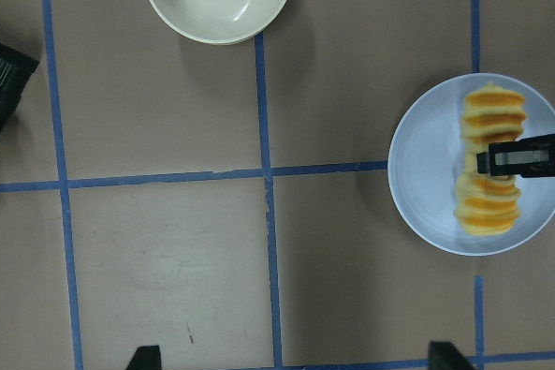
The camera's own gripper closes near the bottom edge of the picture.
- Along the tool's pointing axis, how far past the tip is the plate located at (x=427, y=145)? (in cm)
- 34.9 cm
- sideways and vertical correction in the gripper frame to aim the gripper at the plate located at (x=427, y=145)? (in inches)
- 7.0 in to the right; 3.0 in up
